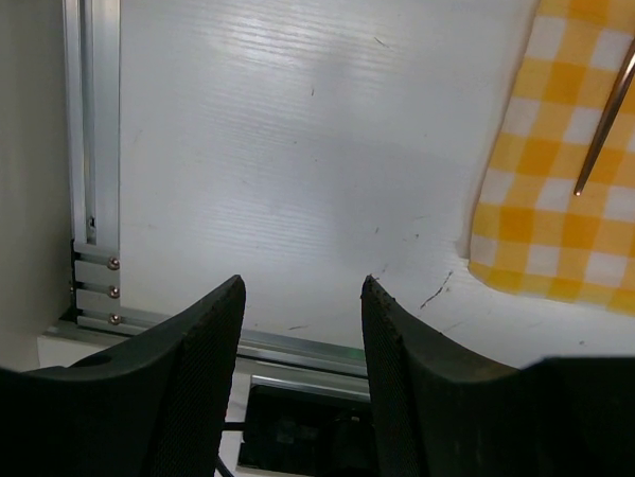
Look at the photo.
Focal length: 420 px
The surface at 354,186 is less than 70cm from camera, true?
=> yep
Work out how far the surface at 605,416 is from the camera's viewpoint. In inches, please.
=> around 1.2in
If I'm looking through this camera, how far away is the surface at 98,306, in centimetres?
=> around 38.4cm
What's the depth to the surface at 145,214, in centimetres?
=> around 32.9cm
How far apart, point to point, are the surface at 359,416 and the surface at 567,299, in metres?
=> around 0.202m
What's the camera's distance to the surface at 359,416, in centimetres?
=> around 38.0cm
